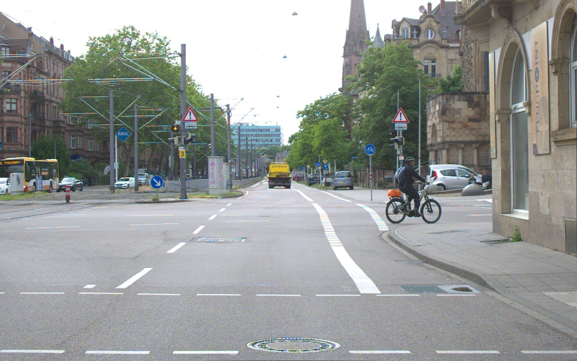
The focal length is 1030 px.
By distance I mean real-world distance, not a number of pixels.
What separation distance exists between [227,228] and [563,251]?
1130cm

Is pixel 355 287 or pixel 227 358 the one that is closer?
pixel 227 358

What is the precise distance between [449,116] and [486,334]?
209 ft

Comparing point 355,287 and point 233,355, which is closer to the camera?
point 233,355

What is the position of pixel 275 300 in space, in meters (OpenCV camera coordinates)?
(-0.13, 1.42, 11.93)

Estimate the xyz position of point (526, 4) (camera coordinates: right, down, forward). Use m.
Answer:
(4.50, -3.20, 19.30)

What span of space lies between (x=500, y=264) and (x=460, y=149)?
57.3m

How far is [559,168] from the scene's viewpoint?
56.4 ft

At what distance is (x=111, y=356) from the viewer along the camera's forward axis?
8105 millimetres

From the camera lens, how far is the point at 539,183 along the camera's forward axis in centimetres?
1853

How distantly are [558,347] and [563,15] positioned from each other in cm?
926

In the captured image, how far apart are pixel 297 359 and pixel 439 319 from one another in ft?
8.93

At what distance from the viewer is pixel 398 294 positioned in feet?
40.8

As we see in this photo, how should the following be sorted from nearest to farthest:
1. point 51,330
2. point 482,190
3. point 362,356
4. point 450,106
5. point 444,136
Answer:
point 362,356, point 51,330, point 482,190, point 450,106, point 444,136

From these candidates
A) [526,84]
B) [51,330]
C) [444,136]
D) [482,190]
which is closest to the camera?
[51,330]

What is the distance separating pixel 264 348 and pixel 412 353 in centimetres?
124

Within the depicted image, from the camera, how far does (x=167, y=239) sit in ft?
72.4

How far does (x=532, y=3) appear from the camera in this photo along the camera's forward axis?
1798 cm

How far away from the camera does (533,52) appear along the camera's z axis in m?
18.8

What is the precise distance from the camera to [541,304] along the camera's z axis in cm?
1156

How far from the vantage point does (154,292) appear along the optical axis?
12647 millimetres

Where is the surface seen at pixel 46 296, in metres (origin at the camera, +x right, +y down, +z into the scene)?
(-2.79, 1.38, 11.97)

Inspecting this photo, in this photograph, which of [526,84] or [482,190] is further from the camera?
[482,190]
